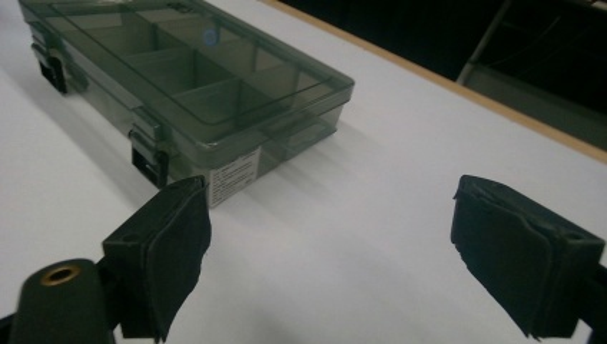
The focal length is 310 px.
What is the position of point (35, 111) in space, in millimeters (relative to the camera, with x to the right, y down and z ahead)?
(-178, -41, 205)

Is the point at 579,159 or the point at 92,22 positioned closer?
the point at 92,22

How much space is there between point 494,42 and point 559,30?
23.8cm

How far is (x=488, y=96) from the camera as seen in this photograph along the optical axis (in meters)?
1.511

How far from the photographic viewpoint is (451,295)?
0.563 ft

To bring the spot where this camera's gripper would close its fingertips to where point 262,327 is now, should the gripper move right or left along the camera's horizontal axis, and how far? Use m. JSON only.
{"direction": "left", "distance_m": 0.027}

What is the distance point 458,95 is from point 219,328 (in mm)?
379

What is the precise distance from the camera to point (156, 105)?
0.534 ft

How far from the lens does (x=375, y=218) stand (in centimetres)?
20.1

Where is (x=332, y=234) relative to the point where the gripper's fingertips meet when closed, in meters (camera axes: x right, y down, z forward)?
(0.009, 0.028, 0.071)

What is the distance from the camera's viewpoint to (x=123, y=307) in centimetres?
6.2

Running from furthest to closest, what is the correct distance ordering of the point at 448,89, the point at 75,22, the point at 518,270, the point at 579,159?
the point at 448,89
the point at 579,159
the point at 75,22
the point at 518,270

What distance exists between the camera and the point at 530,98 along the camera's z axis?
140.9 cm

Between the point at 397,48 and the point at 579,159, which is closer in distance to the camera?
the point at 579,159

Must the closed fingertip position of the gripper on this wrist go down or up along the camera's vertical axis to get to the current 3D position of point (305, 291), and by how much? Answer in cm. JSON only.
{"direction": "down", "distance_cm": 5.1}

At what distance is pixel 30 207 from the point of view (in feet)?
0.507

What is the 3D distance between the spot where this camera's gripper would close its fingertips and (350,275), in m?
0.073

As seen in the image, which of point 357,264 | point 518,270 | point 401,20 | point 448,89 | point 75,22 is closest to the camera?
point 518,270

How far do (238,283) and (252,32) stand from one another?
8.50 inches

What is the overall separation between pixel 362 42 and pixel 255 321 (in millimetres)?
477

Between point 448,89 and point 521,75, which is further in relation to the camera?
point 521,75

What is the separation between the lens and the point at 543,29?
1.358 meters

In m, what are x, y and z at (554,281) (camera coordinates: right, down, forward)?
(0.051, 0.022, 0.062)

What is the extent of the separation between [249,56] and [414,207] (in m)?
0.185

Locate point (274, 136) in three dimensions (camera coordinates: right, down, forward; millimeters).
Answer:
(-17, -22, 186)

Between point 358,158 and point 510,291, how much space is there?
0.577ft

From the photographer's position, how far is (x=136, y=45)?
240 mm
